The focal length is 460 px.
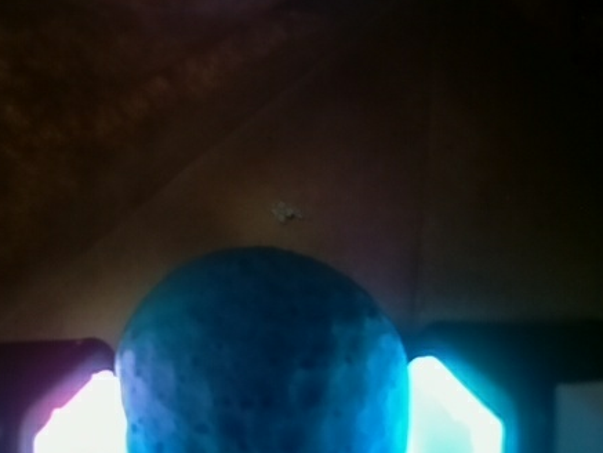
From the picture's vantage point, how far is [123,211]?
0.267 ft

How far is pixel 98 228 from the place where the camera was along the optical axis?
81 mm

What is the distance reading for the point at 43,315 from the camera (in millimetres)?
82

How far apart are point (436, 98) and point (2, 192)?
0.263 feet

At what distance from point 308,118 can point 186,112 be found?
0.02 metres

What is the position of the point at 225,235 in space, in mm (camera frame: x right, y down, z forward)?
(-14, 2, 82)

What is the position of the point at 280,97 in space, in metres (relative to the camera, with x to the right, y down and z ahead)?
(-0.004, -0.023, 0.082)

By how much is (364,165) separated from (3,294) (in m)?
0.07

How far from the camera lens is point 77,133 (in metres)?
0.07

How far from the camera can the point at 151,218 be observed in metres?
0.08

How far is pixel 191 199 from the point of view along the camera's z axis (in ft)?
0.27

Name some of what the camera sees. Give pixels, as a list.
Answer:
- blue ball (262, 388)

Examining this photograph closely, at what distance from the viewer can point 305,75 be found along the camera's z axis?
0.271 feet

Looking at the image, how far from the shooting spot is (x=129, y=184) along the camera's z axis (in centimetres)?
8.0

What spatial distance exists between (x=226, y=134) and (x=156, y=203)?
0.02m
